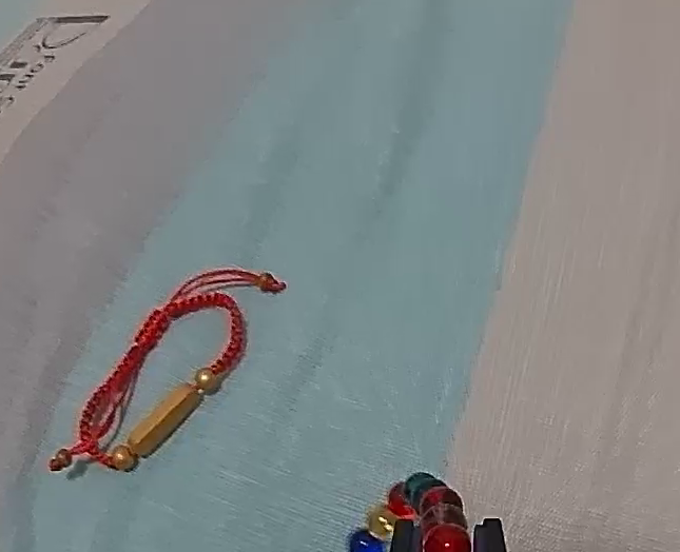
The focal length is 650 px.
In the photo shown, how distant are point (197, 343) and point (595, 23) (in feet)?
0.85

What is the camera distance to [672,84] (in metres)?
0.28

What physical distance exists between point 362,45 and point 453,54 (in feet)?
0.16

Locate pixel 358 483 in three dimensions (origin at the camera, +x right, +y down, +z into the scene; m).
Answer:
(0.005, 0.061, 0.187)

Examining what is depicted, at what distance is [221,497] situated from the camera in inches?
7.58

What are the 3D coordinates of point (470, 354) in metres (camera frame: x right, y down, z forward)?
(0.042, 0.025, 0.206)

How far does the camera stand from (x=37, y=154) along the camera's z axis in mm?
337

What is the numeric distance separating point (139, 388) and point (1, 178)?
0.19 m

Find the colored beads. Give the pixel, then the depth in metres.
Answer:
[445, 544], 0.114 metres

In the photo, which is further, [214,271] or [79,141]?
[79,141]

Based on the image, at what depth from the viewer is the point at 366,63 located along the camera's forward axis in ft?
1.05

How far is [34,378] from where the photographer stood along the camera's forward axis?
239 millimetres

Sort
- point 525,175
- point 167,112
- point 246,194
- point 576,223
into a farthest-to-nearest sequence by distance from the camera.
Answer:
point 167,112 → point 246,194 → point 525,175 → point 576,223

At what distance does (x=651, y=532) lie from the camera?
158 millimetres

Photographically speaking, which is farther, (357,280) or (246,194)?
(246,194)

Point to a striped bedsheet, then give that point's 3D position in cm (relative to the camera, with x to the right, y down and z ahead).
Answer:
[647, 139], at (12.9, -6.3, 25.4)

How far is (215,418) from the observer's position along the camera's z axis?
21.0cm

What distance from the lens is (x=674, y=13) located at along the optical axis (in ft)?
1.03

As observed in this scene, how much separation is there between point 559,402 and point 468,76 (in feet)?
0.58
